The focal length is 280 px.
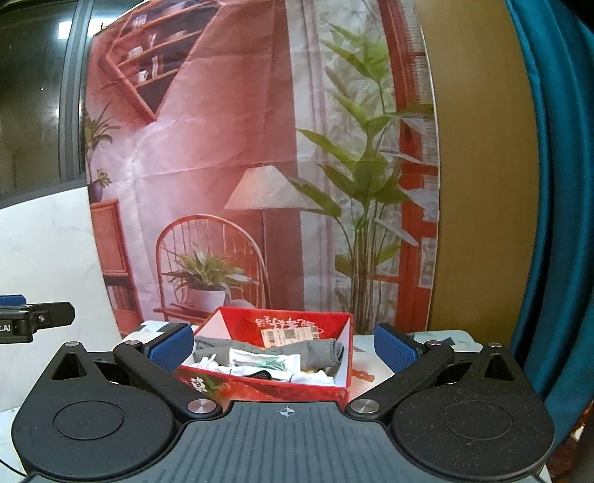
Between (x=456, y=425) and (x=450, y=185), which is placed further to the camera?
(x=450, y=185)

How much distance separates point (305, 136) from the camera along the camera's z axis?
69.3cm

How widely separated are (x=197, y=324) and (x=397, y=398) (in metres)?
0.987

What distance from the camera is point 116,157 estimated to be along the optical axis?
0.825m

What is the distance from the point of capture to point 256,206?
2.562 ft

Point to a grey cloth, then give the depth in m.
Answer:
(315,351), 0.465 m

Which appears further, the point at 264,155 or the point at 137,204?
the point at 137,204

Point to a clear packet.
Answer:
(265,359)

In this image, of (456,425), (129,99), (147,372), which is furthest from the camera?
(129,99)

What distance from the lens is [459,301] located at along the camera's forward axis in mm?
677

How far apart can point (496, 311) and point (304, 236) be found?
1.965ft

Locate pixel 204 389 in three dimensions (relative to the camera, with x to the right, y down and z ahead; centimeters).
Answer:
(-13.5, 22.0, 41.8)

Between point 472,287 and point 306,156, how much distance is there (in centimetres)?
58.5

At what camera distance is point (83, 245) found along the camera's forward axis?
1054 millimetres

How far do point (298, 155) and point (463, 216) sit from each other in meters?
0.477

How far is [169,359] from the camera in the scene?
10.0cm

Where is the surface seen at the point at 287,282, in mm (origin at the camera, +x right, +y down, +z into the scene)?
(8, 71, 839)

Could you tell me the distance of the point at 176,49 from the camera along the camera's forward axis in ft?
2.177

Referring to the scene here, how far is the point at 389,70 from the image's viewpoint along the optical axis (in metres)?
0.582
